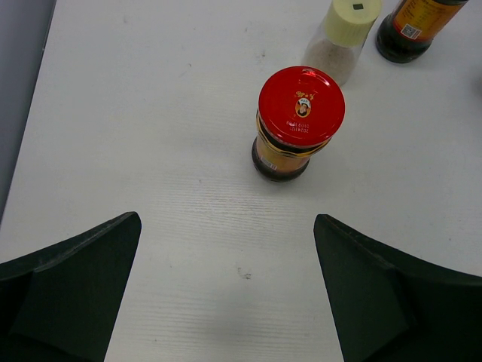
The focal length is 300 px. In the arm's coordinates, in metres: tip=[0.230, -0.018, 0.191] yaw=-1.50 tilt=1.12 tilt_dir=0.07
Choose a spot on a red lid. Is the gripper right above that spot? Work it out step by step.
Red lid: at (302, 102)
Going straight down, the gripper lands at: (231, 239)
Offset right in the image ≈ 0.053 m
Offset up in the image ≈ 0.092 m
Image right, in the arm's axes = (cos(yaw), sin(yaw)) = (cos(-1.50), sin(-1.50)) = (0.071, -0.997)
Image up, in the arm's axes = (-sin(yaw), cos(yaw)) = (0.997, 0.071)
Move = offset right · image right + offset up · image up = 0.053 · (0.071, -0.997) + 0.092 · (0.997, 0.071) = (0.095, -0.046) m
Target = tip + move = (0.230, -0.018) + (0.095, -0.046) = (0.325, -0.064) m
Length of the move = √(0.095² + (-0.046)²) = 0.106 m
Lined up (within 0.02 m)? 0.106 ≥ 0.02, so no
